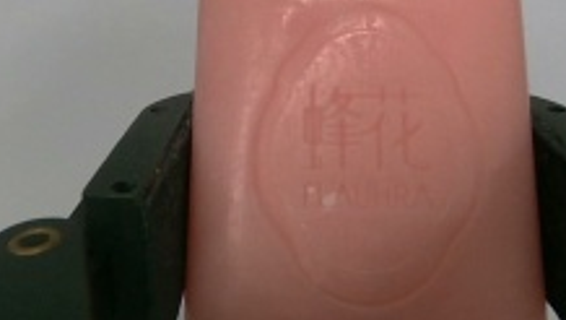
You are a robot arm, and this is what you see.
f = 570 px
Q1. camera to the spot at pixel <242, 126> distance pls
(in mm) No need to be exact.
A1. 77

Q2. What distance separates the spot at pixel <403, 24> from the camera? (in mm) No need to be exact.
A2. 77

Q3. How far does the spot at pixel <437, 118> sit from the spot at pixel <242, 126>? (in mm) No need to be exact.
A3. 27

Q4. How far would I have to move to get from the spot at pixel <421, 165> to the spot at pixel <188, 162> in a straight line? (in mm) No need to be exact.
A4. 33

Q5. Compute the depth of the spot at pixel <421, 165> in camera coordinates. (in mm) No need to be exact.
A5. 76

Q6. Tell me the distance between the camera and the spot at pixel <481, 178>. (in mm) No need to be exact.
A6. 77

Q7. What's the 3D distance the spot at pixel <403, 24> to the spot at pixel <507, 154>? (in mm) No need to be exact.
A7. 23

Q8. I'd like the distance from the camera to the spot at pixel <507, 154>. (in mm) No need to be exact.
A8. 78

